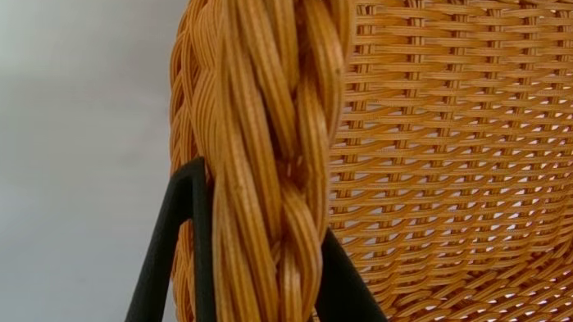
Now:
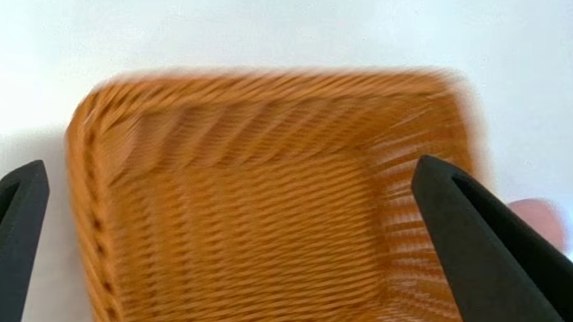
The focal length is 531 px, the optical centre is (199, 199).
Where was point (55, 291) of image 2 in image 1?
[21, 159]
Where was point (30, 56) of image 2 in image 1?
out of view
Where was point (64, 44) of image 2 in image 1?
out of view
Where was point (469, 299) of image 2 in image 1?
on the gripper
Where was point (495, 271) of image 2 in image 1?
on the gripper
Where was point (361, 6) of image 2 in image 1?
out of view
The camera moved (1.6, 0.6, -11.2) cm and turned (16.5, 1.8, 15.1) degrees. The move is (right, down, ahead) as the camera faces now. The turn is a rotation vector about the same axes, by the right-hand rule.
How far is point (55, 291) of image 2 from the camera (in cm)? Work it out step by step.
In image 1: (21, 159)
Lens distortion: small
Corrected for the turn = (21, 159) rotated by (-16.5, -1.8, -15.1) degrees = (12, 365)
Parallax in y = 365 - 291 = 74 px
Pixels from centre = 365 - 199 = 166 px
Depth = (focal length * move down - pixels from centre * move ahead) / parallax = (531 * 0.6 - 166 * (-11.2)) / 74 = (318.6 - (-1859.2)) / 74 = 2177.8 / 74 = 29.4 cm
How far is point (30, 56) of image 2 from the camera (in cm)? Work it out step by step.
In image 1: out of view, so can't triangulate
Estimated depth ~ 30.3 cm
